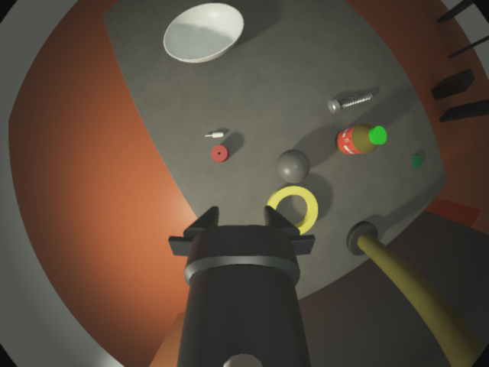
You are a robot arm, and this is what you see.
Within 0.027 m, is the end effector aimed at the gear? no
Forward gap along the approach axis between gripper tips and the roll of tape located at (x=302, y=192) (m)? 0.17 m
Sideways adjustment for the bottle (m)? right by 0.21 m
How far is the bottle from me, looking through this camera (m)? 0.26 m
